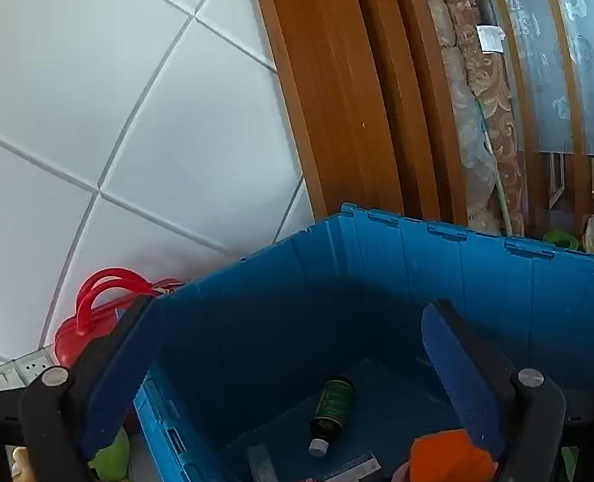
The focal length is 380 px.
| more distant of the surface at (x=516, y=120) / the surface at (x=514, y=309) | the surface at (x=516, y=120) |
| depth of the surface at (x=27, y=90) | 21in |
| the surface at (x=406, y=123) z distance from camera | 34in |
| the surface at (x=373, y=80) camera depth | 31in |
